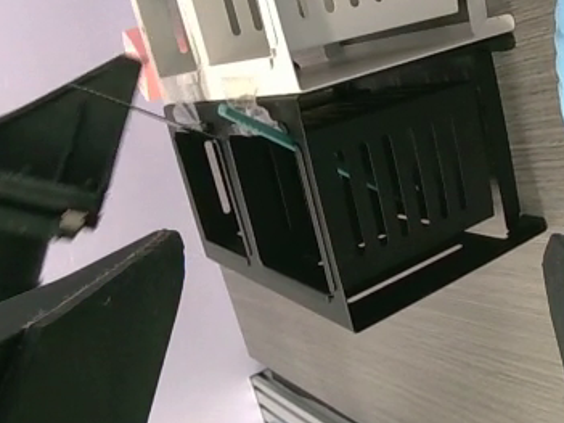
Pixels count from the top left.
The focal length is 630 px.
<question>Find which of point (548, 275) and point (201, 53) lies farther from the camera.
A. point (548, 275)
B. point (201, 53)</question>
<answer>B.</answer>
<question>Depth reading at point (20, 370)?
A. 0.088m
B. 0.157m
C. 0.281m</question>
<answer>A.</answer>
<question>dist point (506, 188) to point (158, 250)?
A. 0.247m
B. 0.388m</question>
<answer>A.</answer>
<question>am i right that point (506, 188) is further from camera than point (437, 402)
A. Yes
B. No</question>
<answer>B.</answer>
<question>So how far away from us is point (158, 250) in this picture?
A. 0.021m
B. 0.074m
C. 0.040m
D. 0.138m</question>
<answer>D.</answer>
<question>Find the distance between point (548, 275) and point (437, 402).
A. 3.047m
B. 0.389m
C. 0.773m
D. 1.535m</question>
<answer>B.</answer>
